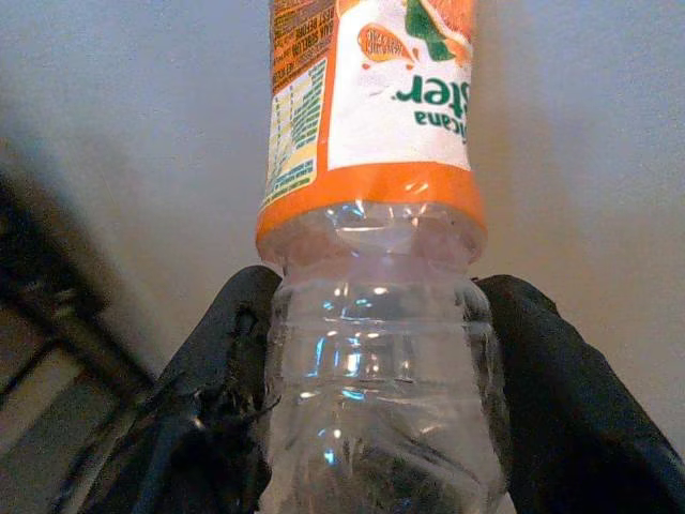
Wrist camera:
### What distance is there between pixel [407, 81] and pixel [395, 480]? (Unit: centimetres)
6.9 cm

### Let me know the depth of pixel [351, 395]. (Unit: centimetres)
6.7 cm

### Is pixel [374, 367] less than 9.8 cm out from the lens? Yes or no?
yes

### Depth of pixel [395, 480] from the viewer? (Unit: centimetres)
6.5 cm

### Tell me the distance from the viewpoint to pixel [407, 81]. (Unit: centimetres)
8.2 cm

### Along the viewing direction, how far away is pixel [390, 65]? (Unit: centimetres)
8.3 cm

